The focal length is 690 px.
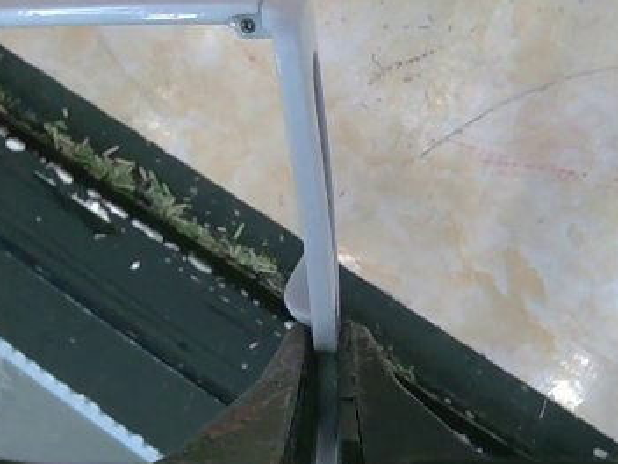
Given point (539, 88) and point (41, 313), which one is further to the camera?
point (41, 313)

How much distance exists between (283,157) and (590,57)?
145mm

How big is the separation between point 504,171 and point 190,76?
158mm

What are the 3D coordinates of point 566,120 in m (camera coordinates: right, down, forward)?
(0.109, -0.047, 0.285)

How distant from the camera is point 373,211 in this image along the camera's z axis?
325 mm

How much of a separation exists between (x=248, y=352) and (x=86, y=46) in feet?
0.58

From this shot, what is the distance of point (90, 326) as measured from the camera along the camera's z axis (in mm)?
393

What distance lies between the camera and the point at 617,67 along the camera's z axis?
273 millimetres

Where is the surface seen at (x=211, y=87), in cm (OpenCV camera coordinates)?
(-4.7, -7.0, 34.0)

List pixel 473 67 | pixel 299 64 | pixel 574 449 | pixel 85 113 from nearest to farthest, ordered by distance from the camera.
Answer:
1. pixel 299 64
2. pixel 473 67
3. pixel 574 449
4. pixel 85 113

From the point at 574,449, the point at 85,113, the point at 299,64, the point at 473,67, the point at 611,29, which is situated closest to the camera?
the point at 299,64

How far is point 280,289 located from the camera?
366 mm

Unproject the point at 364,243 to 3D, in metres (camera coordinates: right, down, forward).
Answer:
(0.027, 0.005, 0.330)

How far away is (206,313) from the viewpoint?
368 millimetres

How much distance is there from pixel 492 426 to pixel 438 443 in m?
0.28

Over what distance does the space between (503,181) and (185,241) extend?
0.17 meters

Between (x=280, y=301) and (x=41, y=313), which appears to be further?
(x=41, y=313)

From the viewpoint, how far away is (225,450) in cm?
8.0

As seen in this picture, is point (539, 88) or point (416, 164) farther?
point (416, 164)

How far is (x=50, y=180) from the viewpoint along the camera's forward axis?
386mm

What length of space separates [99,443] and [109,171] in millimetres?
162

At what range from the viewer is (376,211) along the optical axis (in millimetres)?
324

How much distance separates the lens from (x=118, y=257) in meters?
0.38
